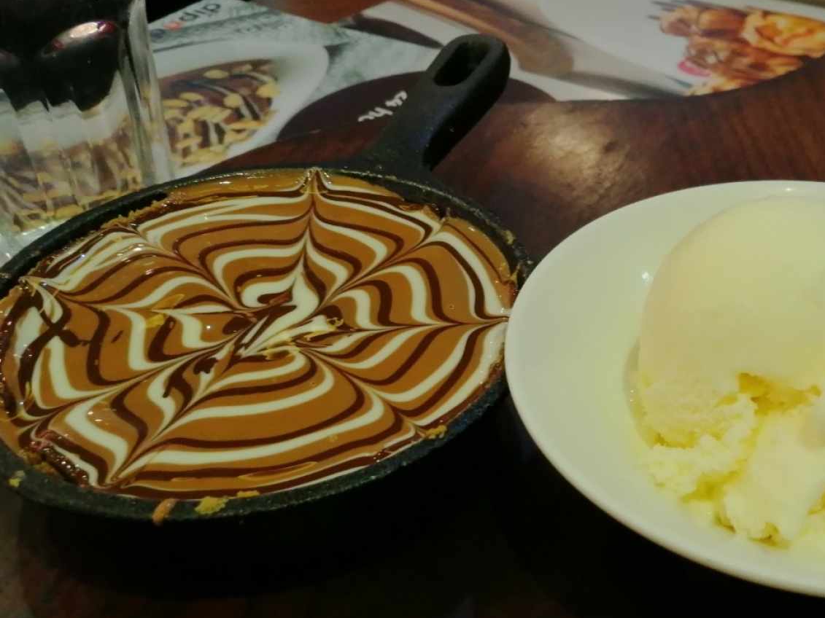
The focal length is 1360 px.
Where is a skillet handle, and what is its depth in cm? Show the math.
Location: (443, 106)
Endpoints: (381, 169), (500, 42)
Apparent size = sqrt((500 - 381)^2 + (169 - 42)^2) = 174 px
Physical size: about 5.5 cm
Distance = focal length * physical size / apparent size = 1360 * 5.5 / 174 = 43.0 cm
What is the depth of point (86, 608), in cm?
33.4
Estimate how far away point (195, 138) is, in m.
0.545
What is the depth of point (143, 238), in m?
0.408
